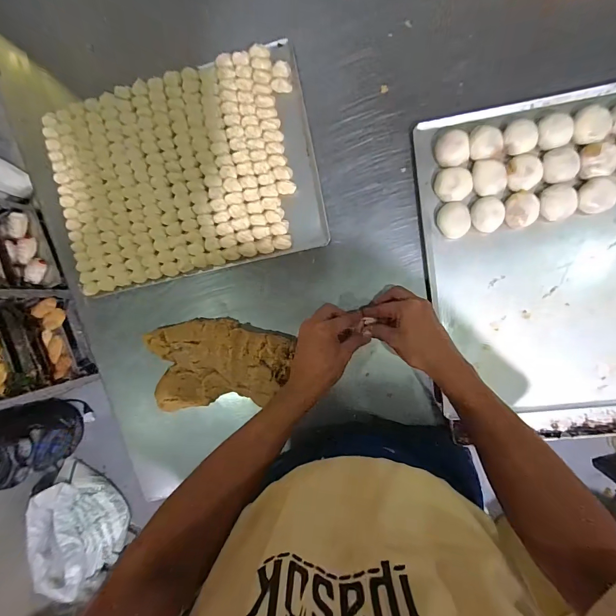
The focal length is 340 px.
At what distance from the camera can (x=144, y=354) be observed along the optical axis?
662 millimetres

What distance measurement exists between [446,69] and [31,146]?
0.750m

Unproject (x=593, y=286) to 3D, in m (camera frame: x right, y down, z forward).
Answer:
(0.436, -0.032, 0.505)

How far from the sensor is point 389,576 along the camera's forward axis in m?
0.248

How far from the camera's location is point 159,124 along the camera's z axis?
62.4cm

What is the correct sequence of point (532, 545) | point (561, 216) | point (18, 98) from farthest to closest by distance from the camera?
point (18, 98)
point (561, 216)
point (532, 545)

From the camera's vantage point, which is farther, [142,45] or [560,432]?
[142,45]

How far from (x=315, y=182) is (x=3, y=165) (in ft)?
6.315

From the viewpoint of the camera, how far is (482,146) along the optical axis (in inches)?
19.86

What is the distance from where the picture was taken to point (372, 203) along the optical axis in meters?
0.576

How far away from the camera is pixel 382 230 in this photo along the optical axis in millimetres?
571

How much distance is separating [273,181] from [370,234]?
0.610 feet

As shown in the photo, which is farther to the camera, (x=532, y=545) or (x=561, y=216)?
(x=561, y=216)

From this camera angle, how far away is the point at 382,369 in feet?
1.880

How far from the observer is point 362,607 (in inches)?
9.03

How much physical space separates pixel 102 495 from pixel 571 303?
201.6cm

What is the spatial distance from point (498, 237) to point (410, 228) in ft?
0.434

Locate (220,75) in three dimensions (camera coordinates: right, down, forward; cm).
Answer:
(-14.5, -38.8, 60.0)

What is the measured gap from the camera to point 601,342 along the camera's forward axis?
50.6cm

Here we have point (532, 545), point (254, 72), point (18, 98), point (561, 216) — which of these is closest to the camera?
point (532, 545)

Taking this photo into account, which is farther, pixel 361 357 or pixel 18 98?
pixel 18 98

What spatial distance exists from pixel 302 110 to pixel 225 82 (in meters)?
0.137

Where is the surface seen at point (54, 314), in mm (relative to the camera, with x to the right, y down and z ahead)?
(-1129, 34, 1568)
